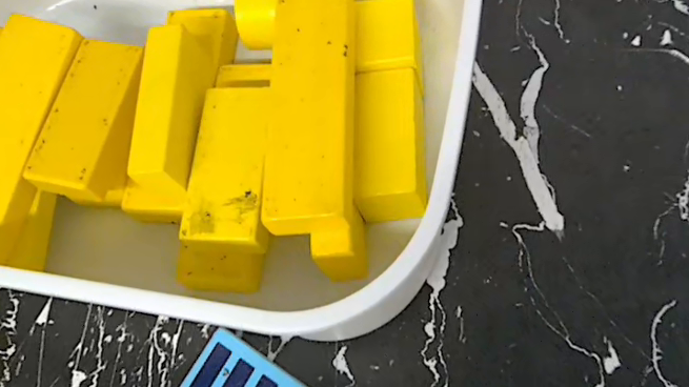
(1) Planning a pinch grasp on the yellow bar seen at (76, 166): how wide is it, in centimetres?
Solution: 3.2 cm
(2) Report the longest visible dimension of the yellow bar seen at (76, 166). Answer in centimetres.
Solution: 6.0 cm
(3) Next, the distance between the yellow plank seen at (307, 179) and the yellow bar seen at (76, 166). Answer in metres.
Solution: 0.091 m
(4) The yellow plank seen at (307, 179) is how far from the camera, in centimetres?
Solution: 24.5 cm
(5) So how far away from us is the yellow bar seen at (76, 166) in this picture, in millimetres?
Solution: 265 mm
